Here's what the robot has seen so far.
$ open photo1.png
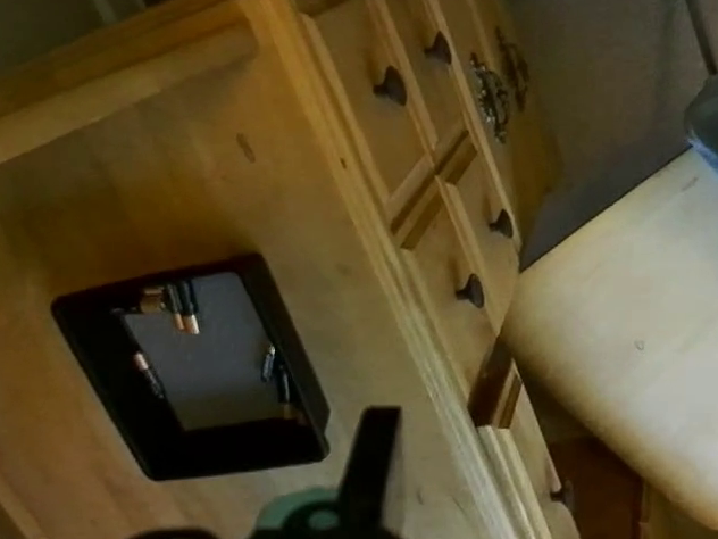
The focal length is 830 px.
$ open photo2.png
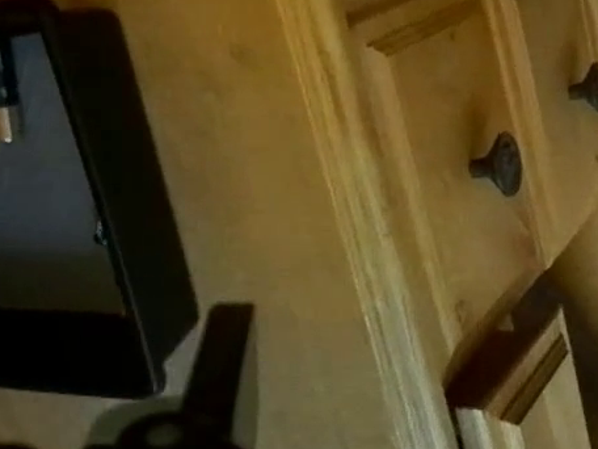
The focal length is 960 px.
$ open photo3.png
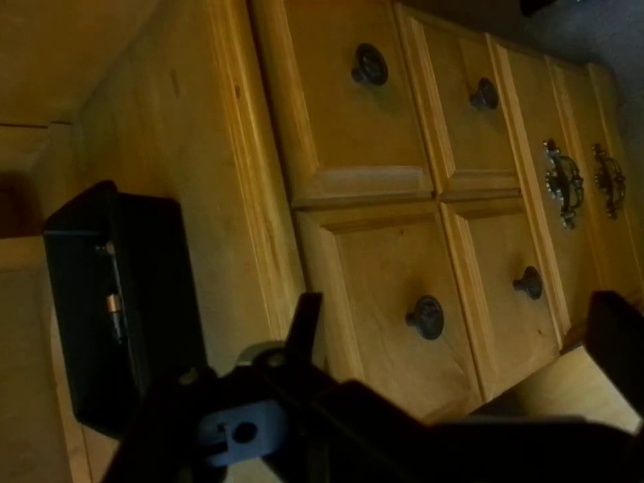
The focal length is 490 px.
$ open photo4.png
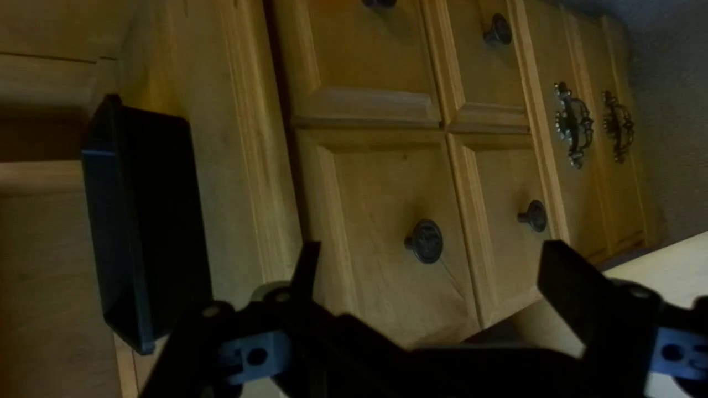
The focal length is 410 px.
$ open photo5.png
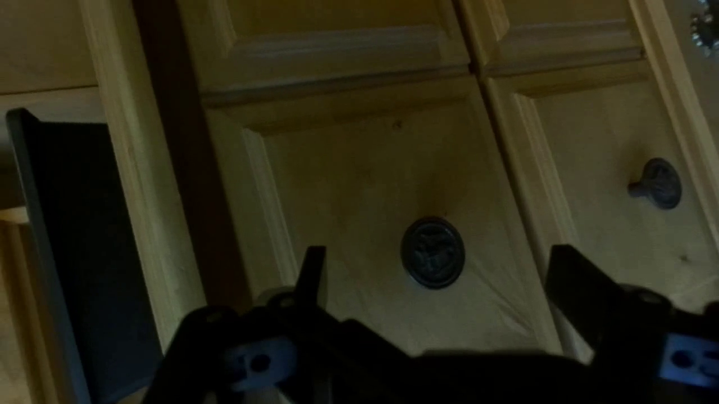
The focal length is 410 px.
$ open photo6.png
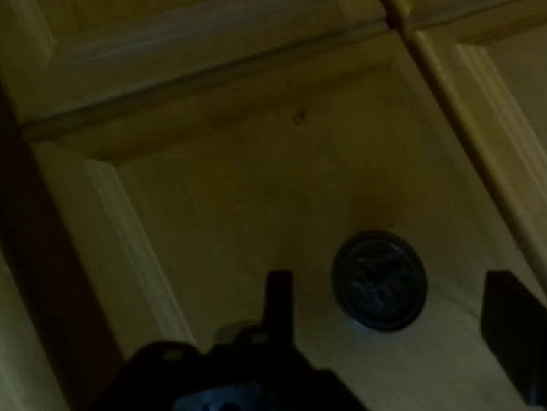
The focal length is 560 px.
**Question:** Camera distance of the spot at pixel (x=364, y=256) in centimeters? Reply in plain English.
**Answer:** Roughly 16.4 cm from the viewpoint.

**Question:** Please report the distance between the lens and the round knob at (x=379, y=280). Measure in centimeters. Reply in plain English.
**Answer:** The camera is 16.2 cm from the round knob at (x=379, y=280).

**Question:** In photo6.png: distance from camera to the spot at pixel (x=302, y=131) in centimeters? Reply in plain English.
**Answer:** 19.0 cm.

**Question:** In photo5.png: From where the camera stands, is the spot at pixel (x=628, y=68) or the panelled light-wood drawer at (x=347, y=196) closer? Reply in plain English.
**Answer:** It looks like the panelled light-wood drawer at (x=347, y=196) is nearer.

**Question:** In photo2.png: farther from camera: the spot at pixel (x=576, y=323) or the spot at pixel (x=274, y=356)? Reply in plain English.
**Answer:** My answer is the spot at pixel (x=576, y=323).

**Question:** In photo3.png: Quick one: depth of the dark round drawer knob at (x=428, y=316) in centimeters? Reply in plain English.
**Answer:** Maybe 33.9 cm.

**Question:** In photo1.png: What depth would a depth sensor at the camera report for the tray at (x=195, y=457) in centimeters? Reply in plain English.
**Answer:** About 70.9 cm.

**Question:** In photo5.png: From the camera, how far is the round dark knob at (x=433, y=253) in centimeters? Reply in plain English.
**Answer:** Estimated at 17.3 cm.

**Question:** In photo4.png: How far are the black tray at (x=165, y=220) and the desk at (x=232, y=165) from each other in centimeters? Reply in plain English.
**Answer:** It's about 6.9 cm.

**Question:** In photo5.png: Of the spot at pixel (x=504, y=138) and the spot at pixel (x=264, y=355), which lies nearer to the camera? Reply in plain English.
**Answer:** The spot at pixel (x=264, y=355) is closest.

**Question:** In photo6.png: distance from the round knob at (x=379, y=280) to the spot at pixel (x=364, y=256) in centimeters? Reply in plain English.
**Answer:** About 0.8 cm.

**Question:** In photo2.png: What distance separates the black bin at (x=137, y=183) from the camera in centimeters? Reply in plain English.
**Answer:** The black bin at (x=137, y=183) sits about 40.7 cm away.

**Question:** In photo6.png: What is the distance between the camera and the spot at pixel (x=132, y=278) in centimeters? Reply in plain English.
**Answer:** I'd say 16.1 cm.

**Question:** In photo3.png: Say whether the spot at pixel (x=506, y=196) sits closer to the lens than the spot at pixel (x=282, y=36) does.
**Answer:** No

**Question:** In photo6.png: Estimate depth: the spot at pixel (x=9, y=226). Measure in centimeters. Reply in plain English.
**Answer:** I'd say 15.6 cm.

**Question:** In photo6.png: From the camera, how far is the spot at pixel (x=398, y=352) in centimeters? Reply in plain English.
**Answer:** I'd say 18.0 cm.

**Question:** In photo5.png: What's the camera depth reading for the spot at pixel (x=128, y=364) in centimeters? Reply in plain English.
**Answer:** I'd estimate 22.0 cm.

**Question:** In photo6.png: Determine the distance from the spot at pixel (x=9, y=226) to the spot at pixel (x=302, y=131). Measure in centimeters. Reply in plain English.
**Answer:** Around 9.4 cm.

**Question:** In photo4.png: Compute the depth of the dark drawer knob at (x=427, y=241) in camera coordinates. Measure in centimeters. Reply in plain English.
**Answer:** It's 28.4 cm away.

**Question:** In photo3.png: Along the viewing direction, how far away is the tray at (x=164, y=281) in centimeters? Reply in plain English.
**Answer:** 33.5 cm, roughly.

